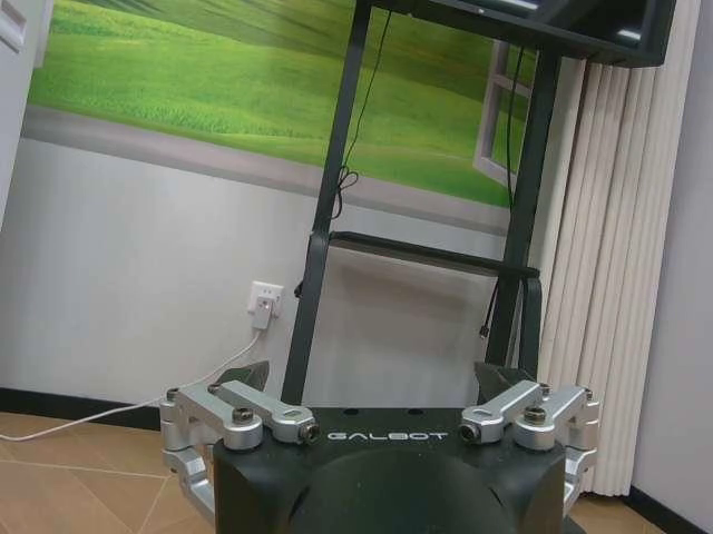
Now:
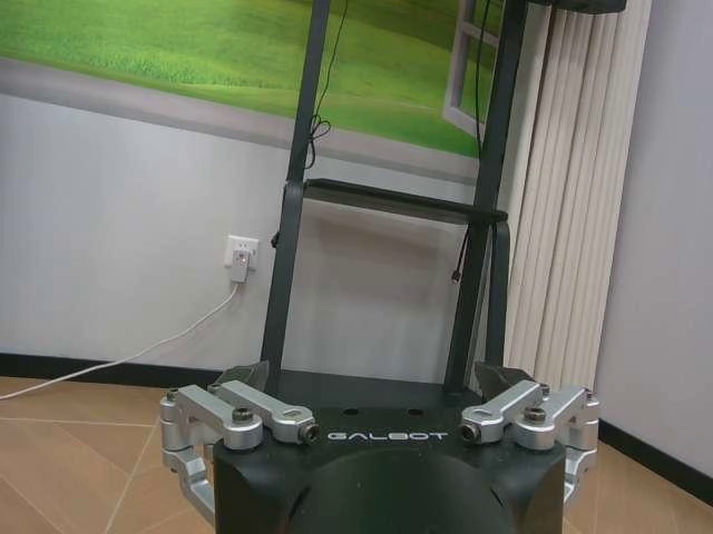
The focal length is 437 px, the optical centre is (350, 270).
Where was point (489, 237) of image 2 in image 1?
[520, 292]
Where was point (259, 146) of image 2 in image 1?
[287, 193]
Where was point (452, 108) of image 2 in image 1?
[483, 158]
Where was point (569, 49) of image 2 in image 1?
[605, 101]
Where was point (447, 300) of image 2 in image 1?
[474, 354]
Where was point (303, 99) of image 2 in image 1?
[332, 149]
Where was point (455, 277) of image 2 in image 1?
[483, 332]
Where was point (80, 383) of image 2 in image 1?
[101, 425]
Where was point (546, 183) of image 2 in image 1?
[581, 236]
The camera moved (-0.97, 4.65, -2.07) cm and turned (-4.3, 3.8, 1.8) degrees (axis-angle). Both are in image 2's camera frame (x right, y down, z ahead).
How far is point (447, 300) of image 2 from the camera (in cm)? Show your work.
Match in image 1: (474, 354)
Lens distortion: small
With the camera's turn undone = (474, 354) rotated by (4.3, -3.8, -1.8) degrees = (444, 316)
Parallax in y = 316 − 300 = 16 px
Pixels from centre = 316 − 270 = 46 px
Depth = (focal length × move down − pixels from centre × move ahead) / parallax = (437 × 4.65 − 46 × (-2.07)) / 16 = (2032.05 − (-95.22)) / 16 = 2127.27 / 16 = 133.0 cm
